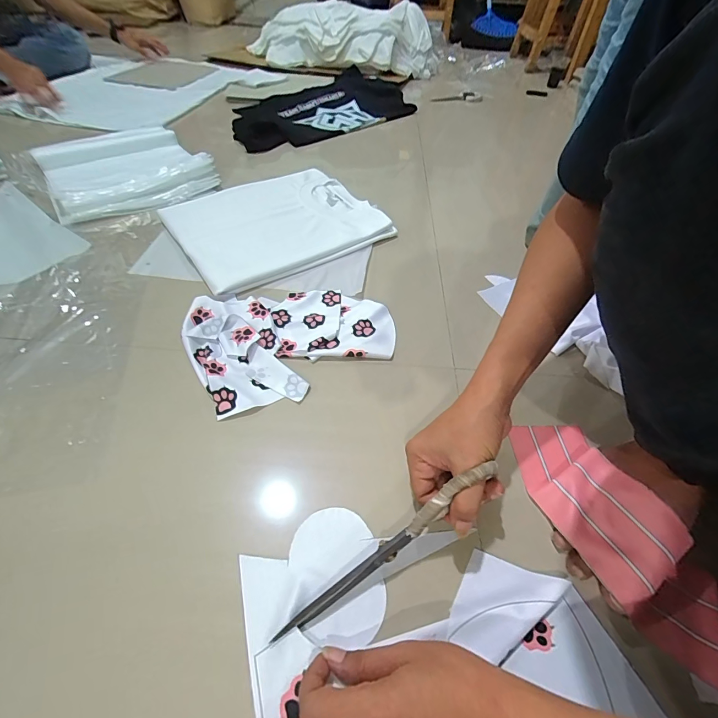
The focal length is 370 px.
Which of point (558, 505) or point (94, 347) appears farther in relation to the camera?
point (94, 347)

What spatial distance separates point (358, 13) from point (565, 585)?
177.1 cm

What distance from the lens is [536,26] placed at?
5.599 ft

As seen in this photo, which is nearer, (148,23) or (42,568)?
(42,568)

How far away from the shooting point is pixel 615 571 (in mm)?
346

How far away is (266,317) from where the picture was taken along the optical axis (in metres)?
0.551

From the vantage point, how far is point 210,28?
1.720m

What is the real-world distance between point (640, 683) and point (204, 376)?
1.743ft

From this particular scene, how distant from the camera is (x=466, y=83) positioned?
4.967 feet

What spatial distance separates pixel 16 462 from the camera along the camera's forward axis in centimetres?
40.4

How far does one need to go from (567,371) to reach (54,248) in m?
0.868

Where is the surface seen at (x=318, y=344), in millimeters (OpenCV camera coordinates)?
(-57, -21, 525)

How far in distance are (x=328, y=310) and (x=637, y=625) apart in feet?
1.660

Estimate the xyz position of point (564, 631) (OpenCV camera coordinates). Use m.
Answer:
(0.183, 0.243, 0.331)

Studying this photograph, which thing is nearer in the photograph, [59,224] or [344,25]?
[59,224]

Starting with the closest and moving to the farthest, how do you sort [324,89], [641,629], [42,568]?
1. [641,629]
2. [42,568]
3. [324,89]

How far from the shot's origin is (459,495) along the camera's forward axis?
0.327m

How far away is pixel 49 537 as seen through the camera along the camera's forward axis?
38.9 cm

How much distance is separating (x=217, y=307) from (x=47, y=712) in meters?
0.462

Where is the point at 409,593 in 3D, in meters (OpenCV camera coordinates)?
(0.047, 0.219, 0.347)

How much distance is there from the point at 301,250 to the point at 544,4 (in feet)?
6.412

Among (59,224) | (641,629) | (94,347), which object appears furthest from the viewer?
(59,224)

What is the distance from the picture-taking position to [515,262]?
2.248ft
